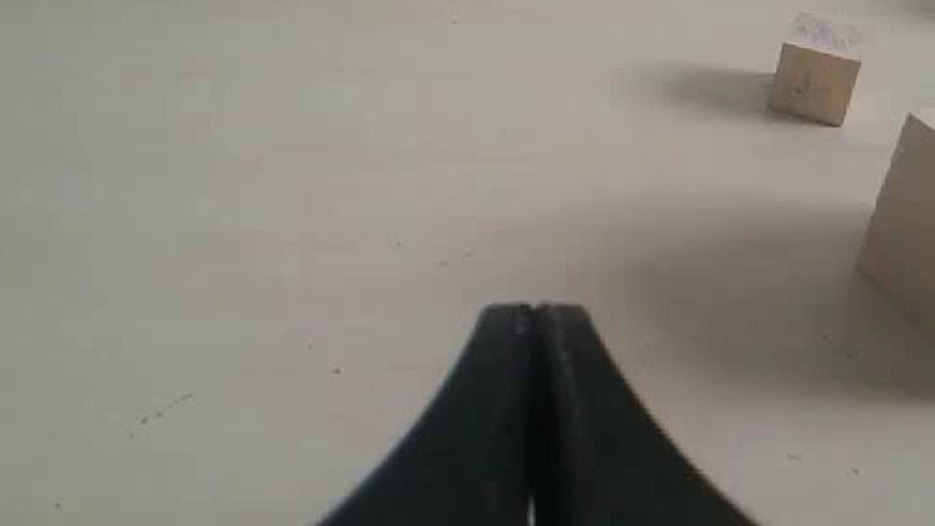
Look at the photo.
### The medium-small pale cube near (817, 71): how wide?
That'd be about 3.7 cm.

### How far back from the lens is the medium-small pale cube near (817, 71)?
Close to 46.1 cm.

